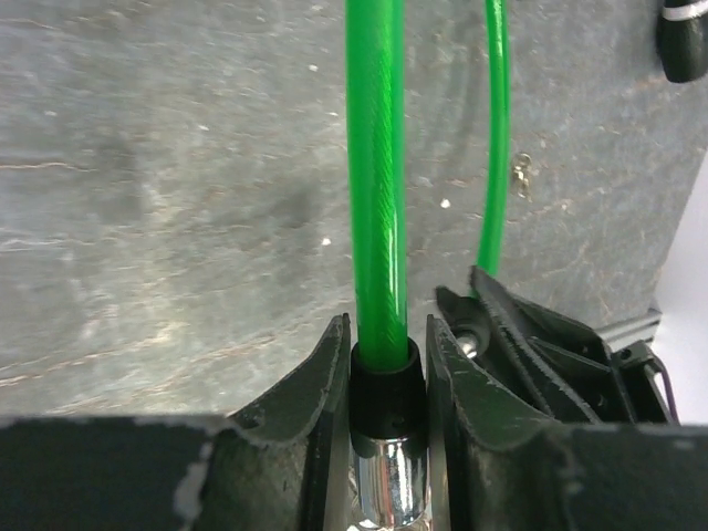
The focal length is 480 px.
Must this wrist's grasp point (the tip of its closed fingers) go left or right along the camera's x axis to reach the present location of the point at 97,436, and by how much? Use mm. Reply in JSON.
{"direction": "left", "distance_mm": 30}

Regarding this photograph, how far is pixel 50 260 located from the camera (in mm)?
213

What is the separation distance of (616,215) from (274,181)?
402 mm

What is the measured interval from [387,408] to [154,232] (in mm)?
163

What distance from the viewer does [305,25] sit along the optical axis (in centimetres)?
23.7

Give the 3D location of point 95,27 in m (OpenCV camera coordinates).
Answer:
(-0.098, -0.091, 0.193)

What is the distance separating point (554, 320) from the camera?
223mm

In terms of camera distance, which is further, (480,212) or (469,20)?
(480,212)

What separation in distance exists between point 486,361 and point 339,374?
0.411ft

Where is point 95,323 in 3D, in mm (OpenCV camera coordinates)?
(-119, 27, 233)

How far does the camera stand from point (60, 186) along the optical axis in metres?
0.206

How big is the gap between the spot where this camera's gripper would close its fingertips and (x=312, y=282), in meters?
0.151

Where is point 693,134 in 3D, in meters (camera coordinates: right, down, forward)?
(0.405, -0.157, 0.533)

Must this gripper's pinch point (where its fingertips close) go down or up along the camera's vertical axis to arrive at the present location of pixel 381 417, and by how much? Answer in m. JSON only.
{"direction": "down", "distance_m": 0.018}

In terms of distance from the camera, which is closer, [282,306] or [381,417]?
[381,417]

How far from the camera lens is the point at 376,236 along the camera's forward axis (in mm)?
110

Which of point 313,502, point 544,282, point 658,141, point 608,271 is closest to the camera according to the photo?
point 313,502

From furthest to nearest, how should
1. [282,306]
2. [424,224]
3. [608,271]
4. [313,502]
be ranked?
[608,271], [424,224], [282,306], [313,502]

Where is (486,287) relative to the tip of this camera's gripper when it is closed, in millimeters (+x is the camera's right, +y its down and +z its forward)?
(47, -9, 60)

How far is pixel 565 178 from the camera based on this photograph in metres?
0.412

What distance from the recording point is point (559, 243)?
44.5cm

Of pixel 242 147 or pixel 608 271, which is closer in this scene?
pixel 242 147

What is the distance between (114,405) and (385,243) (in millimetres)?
205

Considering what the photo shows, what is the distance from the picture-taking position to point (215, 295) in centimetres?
26.2

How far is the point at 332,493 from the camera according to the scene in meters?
0.086

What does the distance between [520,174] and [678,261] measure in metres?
0.439

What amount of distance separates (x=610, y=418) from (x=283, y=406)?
175 millimetres
